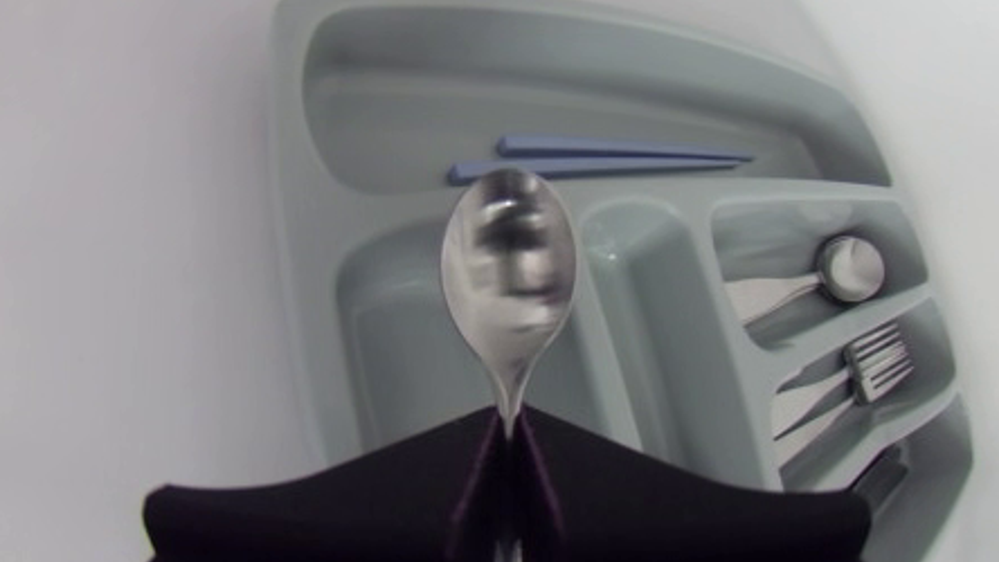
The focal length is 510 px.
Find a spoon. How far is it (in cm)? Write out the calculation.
Location: (507, 250)
Edges: (448, 303), (570, 303)
Span in the image = 570 − 448 = 122 px
Actual span ≈ 2.3 cm
Distance = focal length × actual span / span in the image = 510 × 2.3 / 122 = 9.6 cm
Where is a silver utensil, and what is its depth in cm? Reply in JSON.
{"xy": [847, 275], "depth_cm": 26.2}
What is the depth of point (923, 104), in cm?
43.0
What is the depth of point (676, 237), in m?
0.158
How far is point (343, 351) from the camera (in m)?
0.108
